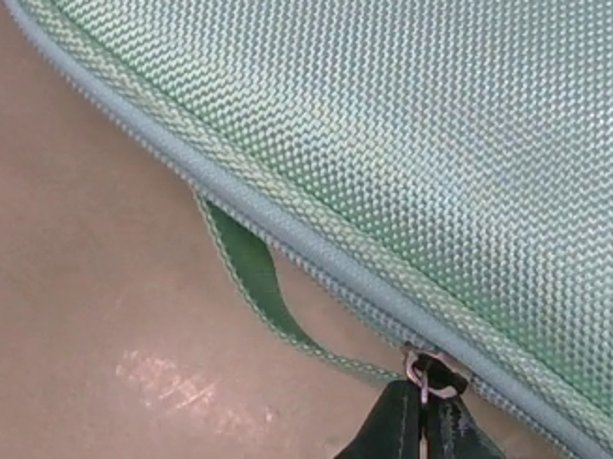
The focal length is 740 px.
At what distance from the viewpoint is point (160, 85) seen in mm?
137

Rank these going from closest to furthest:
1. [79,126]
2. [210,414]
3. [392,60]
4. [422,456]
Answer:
[422,456]
[392,60]
[210,414]
[79,126]

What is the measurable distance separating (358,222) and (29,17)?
76mm

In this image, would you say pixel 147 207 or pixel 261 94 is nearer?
pixel 261 94

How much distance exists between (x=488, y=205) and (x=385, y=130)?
0.068ft

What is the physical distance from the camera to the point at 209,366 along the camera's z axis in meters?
0.25

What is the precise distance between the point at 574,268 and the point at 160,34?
82mm

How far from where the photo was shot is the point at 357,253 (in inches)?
4.75

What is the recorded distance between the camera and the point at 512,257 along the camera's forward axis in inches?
4.52

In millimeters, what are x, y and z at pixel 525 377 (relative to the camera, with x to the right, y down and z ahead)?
(34, 23, 111)

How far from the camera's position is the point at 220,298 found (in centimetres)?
24.9

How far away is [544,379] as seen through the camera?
0.11 meters

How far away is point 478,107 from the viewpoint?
0.12 metres

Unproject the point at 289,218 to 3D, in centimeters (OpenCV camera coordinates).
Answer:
(-0.2, -0.2, 12.5)

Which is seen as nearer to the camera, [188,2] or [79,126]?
[188,2]

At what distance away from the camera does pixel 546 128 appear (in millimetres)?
120

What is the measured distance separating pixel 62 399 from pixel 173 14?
0.16 meters

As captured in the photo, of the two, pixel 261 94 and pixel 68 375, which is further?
pixel 68 375

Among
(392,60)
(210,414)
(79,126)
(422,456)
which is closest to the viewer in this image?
(422,456)

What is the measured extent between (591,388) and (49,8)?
118 millimetres

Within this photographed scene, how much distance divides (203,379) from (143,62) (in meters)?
0.13

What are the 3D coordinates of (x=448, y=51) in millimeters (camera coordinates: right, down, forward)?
(24, -30, 127)

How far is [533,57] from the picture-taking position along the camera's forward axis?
0.409ft
